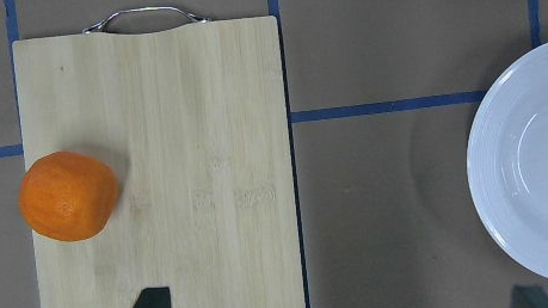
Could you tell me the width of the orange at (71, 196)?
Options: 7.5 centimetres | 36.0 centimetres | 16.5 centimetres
7.5 centimetres
